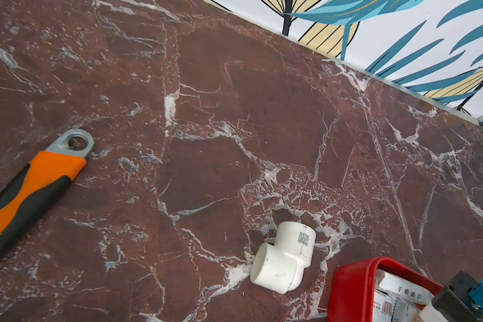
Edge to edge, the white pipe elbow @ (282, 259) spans five centimetres.
